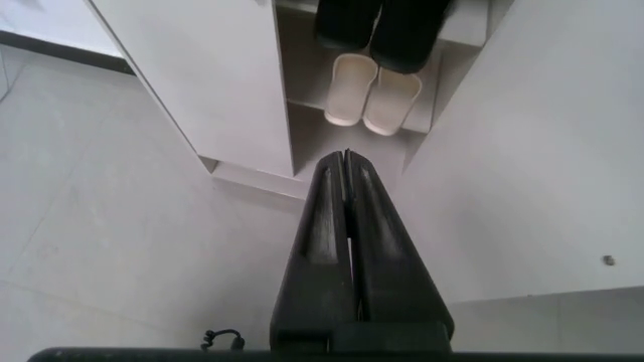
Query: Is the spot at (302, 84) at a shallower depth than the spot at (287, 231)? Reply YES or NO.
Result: YES
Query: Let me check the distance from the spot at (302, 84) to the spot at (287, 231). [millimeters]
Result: ~476 mm
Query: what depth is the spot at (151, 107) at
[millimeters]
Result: ~1055 mm
